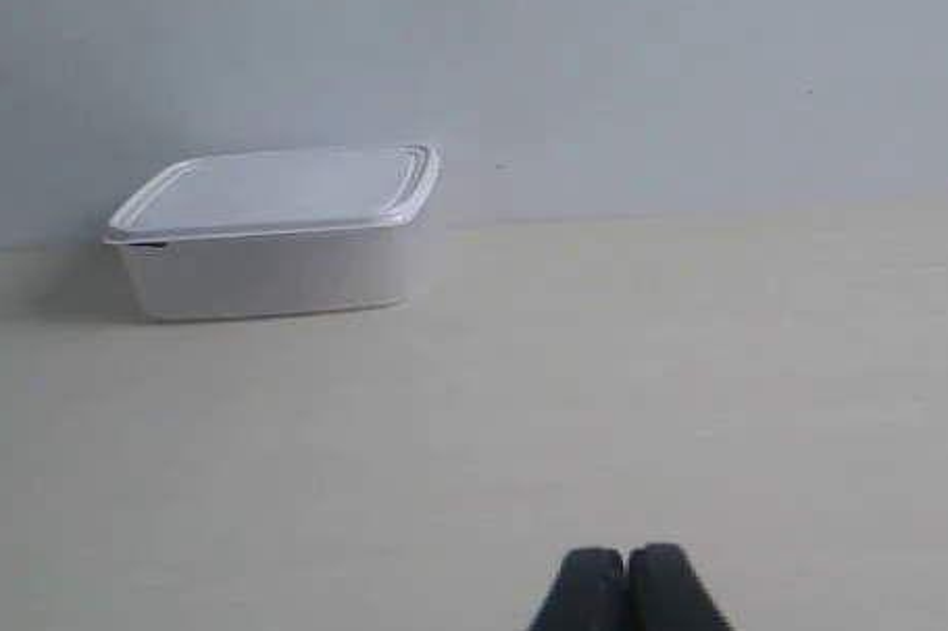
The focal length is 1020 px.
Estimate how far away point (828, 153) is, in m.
0.69
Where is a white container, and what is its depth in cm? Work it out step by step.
Pixel: (282, 232)
Edges: (107, 243), (417, 225)
Size in the image = √((417 − 107)² + (243 − 225)²) = 311 px
Physical size ≈ 18.0 cm
Depth = focal length × physical size ÷ size in the image = 1020 × 18.0 ÷ 311 = 59.0 cm
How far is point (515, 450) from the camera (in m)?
0.48
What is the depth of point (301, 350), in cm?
58.8
